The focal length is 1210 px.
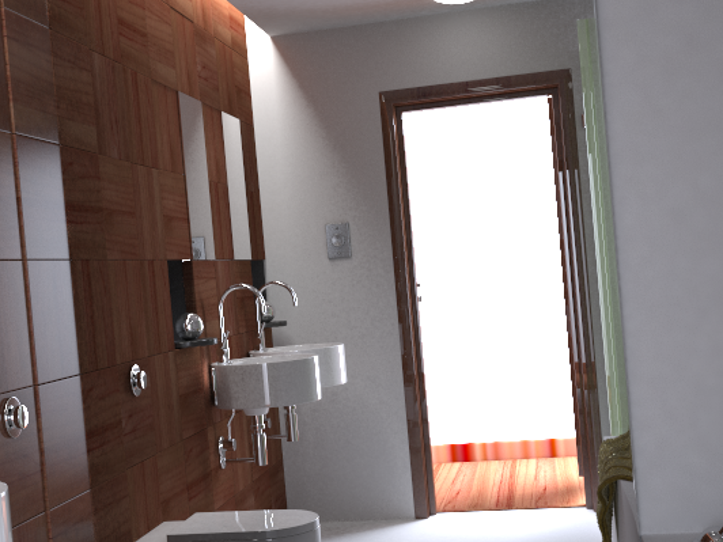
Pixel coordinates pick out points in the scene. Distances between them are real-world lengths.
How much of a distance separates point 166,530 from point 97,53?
131cm

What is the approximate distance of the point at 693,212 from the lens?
305 cm

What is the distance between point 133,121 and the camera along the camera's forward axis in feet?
10.6

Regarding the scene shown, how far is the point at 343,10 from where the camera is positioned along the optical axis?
3.15 meters

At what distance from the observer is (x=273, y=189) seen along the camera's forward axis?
3.18 metres

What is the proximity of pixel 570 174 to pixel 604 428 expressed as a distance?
0.64 metres

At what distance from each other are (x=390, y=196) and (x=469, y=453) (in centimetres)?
69

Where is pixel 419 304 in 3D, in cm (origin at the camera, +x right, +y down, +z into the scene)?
(15, 9, 313)

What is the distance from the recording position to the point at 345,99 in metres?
3.15

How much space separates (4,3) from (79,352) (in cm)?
95

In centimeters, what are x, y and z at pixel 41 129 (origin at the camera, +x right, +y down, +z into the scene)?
(-85, -37, 314)

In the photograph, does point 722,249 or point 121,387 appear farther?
point 121,387

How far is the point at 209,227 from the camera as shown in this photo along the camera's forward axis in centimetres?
320

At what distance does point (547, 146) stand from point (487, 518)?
955mm

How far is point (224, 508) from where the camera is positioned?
321 centimetres

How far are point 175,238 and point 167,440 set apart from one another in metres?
0.55

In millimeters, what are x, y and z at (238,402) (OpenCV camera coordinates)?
(-328, 352, 3196)

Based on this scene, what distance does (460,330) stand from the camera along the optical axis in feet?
10.2

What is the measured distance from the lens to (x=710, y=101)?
9.99 ft
